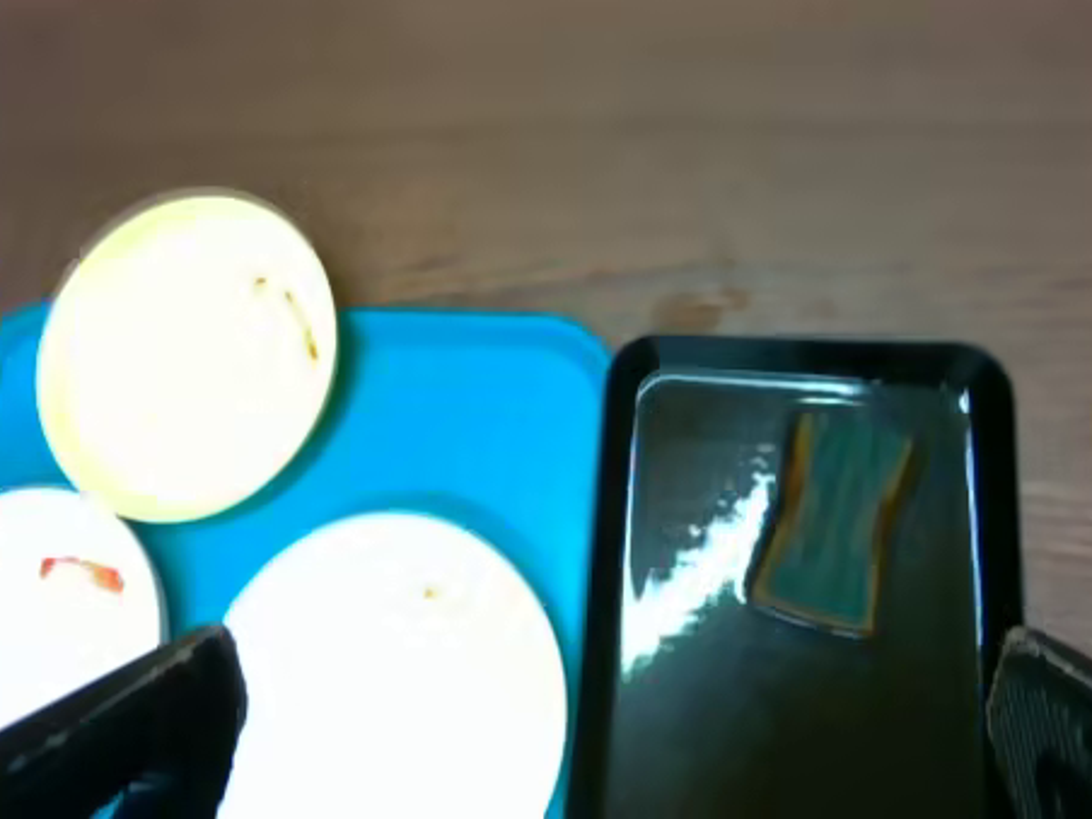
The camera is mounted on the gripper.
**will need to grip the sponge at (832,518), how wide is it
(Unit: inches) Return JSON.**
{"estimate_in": 2.1}

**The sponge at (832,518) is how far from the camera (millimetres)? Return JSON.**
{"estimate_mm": 370}

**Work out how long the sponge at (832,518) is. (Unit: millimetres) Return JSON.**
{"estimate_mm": 111}

